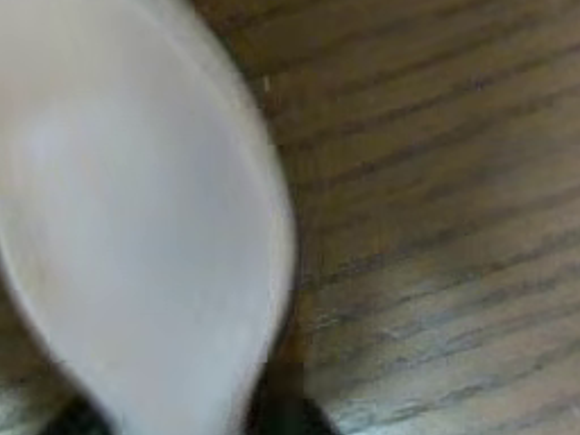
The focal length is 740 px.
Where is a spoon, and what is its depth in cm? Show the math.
Position in the image: (121, 159)
Opposite edges: (22, 313), (294, 226)
Apparent size = sqrt((294 - 22)^2 + (313 - 226)^2) = 286 px
True size: about 3.4 cm
Distance = focal length * true size / apparent size = 740 * 3.4 / 286 = 8.8 cm
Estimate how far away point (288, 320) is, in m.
0.09
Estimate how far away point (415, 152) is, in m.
0.09
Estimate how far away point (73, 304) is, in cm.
8.6
